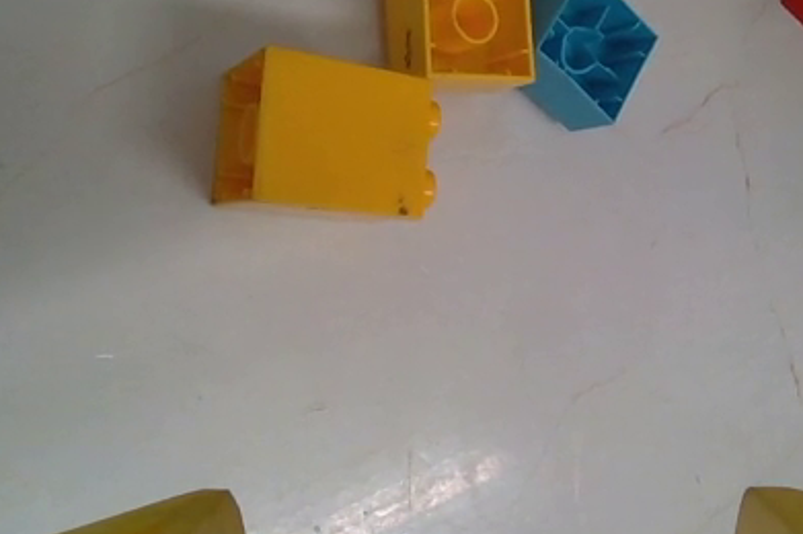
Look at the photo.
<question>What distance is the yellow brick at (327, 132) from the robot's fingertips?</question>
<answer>approximately 97 millimetres</answer>
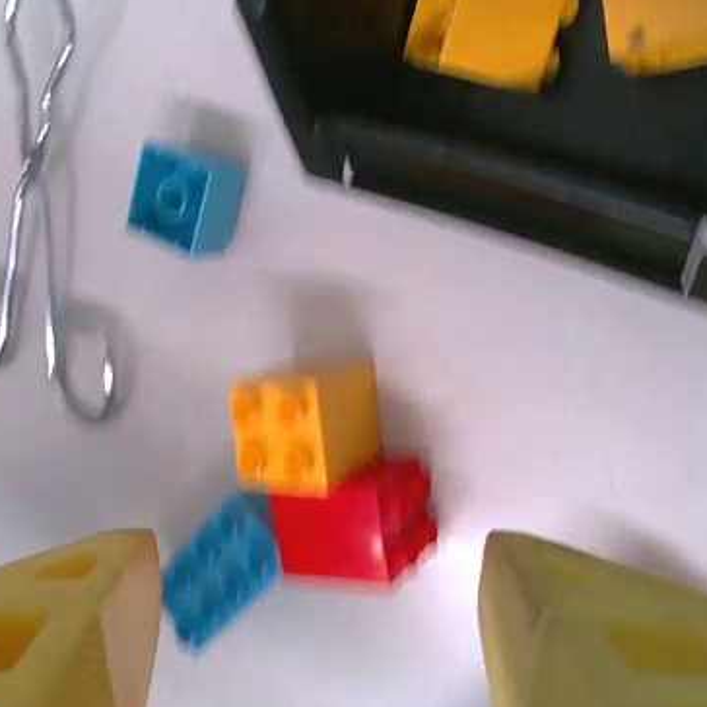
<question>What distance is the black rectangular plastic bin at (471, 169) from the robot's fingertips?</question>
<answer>approximately 117 millimetres</answer>
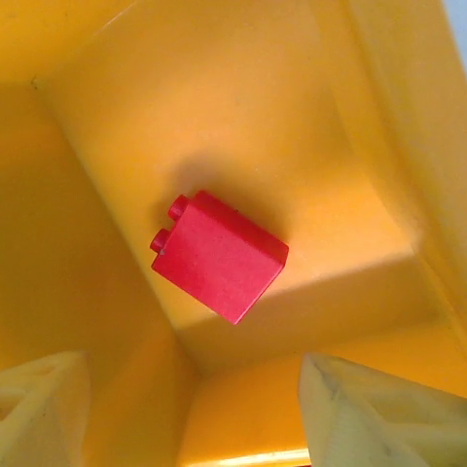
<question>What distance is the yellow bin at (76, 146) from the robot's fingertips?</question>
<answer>approximately 101 millimetres</answer>
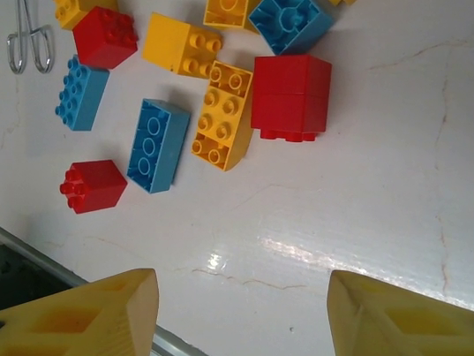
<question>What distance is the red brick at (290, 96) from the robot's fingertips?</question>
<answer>approximately 108 millimetres</answer>
